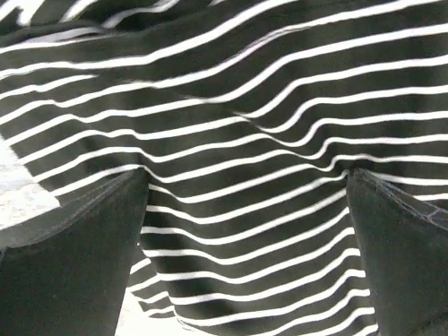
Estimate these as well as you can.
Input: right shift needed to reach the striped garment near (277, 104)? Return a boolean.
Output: true
